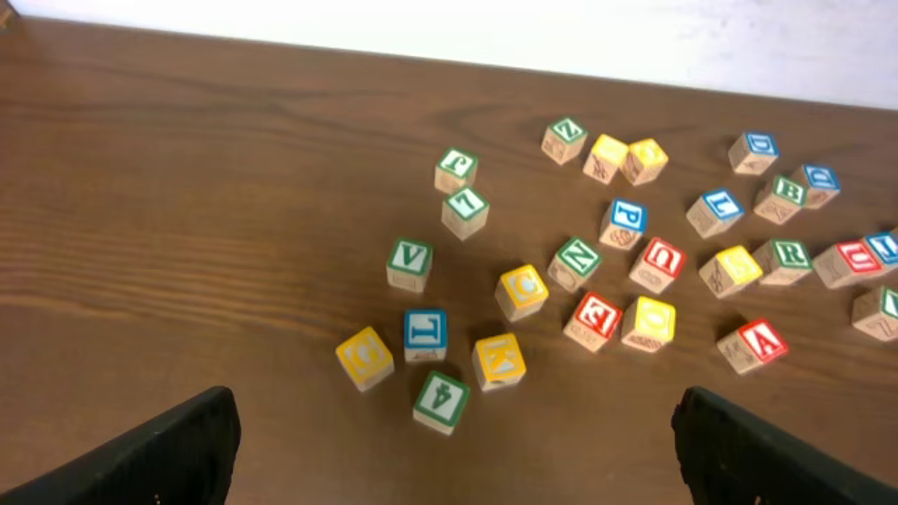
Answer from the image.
With the gripper held still, toward which side of the image should the yellow block at 522,282 be moved to come in line with it?
a) left
b) right
Answer: a
Which sideways move, left or right, gets the gripper away from the blue-faced cube at 625,219?
a) right
b) left
Answer: b
